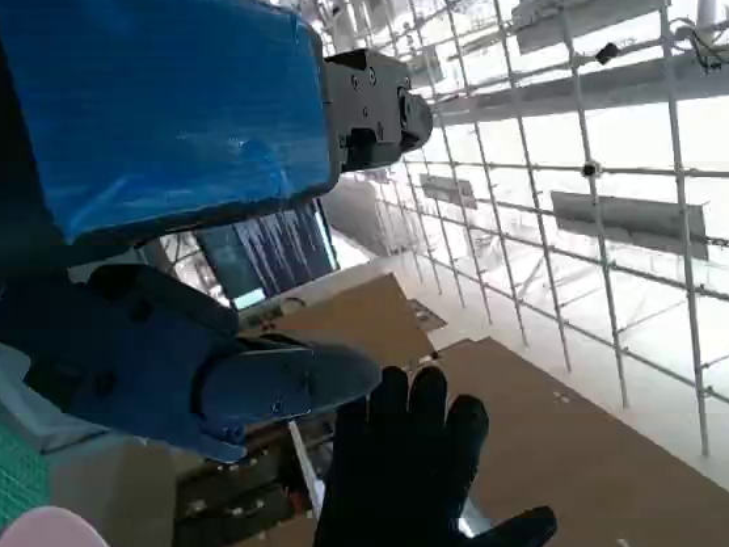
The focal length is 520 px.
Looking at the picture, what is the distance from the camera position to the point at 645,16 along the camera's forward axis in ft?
7.949

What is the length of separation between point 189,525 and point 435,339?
2.379m

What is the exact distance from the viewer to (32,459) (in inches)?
19.22

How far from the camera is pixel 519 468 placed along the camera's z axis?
2376 mm

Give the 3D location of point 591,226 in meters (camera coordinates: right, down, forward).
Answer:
(1.449, -0.300, 3.344)

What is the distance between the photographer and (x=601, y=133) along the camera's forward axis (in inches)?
117.43

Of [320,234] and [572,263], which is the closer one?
[320,234]

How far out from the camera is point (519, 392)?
2.907 metres

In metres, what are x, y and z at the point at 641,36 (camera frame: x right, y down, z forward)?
(1.296, -1.110, 2.480)

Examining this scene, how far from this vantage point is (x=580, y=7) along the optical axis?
2729 millimetres

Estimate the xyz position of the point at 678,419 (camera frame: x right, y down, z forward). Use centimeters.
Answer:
(170.2, 79.0, 281.5)

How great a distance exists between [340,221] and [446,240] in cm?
127.4

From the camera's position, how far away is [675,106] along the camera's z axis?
2448mm

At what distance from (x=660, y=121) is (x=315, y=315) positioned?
2697 millimetres

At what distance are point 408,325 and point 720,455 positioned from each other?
7.013ft

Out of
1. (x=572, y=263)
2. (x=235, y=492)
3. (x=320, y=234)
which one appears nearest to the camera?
(x=320, y=234)

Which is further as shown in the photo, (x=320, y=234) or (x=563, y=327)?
(x=563, y=327)

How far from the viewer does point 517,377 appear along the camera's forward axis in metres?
3.050

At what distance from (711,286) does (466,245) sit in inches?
95.08

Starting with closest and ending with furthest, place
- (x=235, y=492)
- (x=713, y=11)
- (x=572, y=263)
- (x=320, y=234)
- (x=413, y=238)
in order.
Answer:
(x=320, y=234) → (x=713, y=11) → (x=235, y=492) → (x=572, y=263) → (x=413, y=238)

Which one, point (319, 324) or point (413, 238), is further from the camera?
point (413, 238)

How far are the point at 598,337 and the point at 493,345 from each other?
2.305ft

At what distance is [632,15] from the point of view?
96.93 inches
